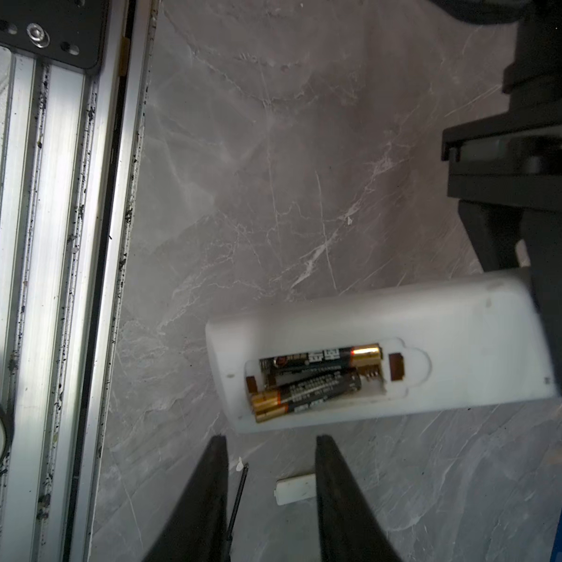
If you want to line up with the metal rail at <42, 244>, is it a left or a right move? Left, as far as I can tell.
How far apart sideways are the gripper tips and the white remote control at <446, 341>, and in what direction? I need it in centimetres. My estimate is 6.3 centimetres right.
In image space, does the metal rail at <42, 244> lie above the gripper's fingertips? Yes.
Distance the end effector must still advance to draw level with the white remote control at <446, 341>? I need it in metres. Looks like 0.029 metres.
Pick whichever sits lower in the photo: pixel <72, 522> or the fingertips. Pixel <72, 522> is lower in the photo.
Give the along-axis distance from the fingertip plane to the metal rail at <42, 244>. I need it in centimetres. Roughly 15.5 centimetres.
